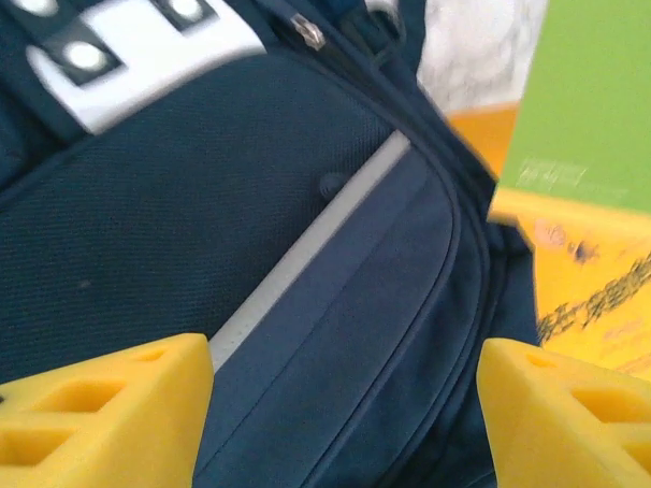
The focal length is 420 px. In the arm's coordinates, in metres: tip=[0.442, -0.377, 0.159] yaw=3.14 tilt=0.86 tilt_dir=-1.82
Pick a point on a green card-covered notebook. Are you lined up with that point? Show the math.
Green card-covered notebook: pixel (597, 149)
Spot straight below the gripper: (296, 362)
Error right in the picture ≈ 0.137 m
Error up in the picture ≈ 0.098 m
Picture right, in the arm's axes = (cos(yaw), sin(yaw)) = (cos(3.14), sin(3.14)) = (-1.000, 0.002)
Picture up, in the arm's axes = (-sin(yaw), cos(yaw)) = (-0.002, -1.000)
Move = error right * picture right + error up * picture up = 0.137 * (-1.000, 0.002) + 0.098 * (-0.002, -1.000) = (-0.137, -0.098) m
New position = tip + move = (0.442, -0.377) + (-0.137, -0.098) = (0.305, -0.475) m
Length of the move = sqrt((-0.137)^2 + (-0.098)^2) = 0.168 m
Lined up (within 0.02 m)? 0.168 >= 0.02, so no
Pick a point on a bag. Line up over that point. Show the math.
Bag: pixel (226, 143)
Spot straight below the gripper: (296, 362)
Error right in the picture ≈ -0.034 m
Error up in the picture ≈ 0.093 m
Picture right, in the arm's axes = (cos(yaw), sin(yaw)) = (cos(3.14), sin(3.14)) = (-1.000, 0.002)
Picture up, in the arm's axes = (-sin(yaw), cos(yaw)) = (-0.002, -1.000)
Move = error right * picture right + error up * picture up = -0.034 * (-1.000, 0.002) + 0.093 * (-0.002, -1.000) = (0.034, -0.093) m
New position = tip + move = (0.442, -0.377) + (0.034, -0.093) = (0.476, -0.470) m
Length of the move = sqrt(0.034^2 + (-0.093)^2) = 0.099 m
Lined up before the move (within 0.02 m)? 0.099 >= 0.02, so no
